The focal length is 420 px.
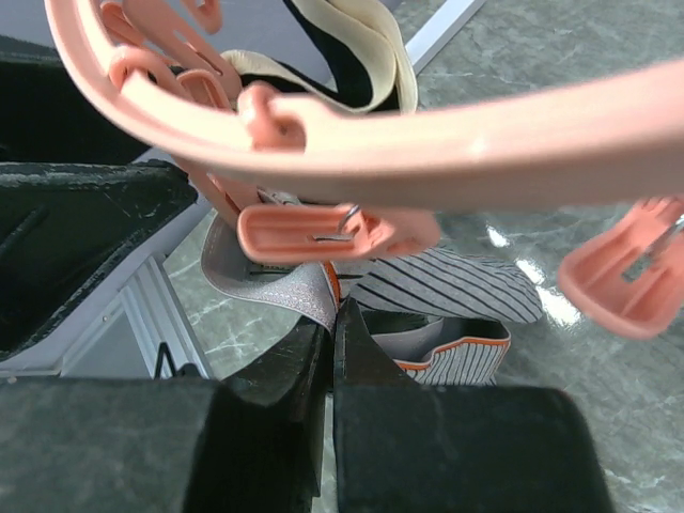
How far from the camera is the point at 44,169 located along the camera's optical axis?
0.330ft

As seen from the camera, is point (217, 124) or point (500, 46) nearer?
point (217, 124)

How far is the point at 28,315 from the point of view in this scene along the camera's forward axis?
0.415 ft

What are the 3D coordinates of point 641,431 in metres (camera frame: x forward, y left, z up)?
(0.341, -0.240, -0.145)

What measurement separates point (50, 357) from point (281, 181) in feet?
2.689

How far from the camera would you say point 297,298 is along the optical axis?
4.96 inches

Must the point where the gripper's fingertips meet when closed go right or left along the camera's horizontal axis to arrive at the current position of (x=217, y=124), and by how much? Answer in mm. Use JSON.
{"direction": "left", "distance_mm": 18}

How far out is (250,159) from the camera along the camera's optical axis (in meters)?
0.069

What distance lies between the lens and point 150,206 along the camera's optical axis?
111 mm

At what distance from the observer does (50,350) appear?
0.689m

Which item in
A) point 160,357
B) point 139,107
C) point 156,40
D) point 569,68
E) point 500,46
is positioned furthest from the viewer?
point 160,357

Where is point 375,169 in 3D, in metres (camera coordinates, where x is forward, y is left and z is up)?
(0.060, -0.004, 0.012)

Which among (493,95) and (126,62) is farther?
(493,95)

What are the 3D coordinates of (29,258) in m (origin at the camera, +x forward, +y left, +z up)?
(0.116, 0.089, -0.001)

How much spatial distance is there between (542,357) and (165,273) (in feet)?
1.758

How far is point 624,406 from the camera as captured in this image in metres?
0.350

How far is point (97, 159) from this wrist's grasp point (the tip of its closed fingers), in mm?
103

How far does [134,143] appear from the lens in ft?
0.499

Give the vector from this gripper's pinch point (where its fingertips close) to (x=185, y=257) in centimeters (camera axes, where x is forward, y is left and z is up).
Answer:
(48.4, 24.3, 1.4)

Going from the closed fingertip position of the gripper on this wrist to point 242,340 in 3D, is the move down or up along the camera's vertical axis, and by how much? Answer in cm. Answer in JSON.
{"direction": "down", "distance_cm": 9.4}

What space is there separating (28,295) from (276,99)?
10.9 cm

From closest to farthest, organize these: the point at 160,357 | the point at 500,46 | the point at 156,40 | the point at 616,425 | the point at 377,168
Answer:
1. the point at 377,168
2. the point at 156,40
3. the point at 616,425
4. the point at 500,46
5. the point at 160,357

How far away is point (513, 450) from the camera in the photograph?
0.100 ft

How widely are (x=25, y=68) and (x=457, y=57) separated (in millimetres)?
470

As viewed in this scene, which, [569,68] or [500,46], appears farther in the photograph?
[500,46]

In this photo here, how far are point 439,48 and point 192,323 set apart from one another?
1.608 feet
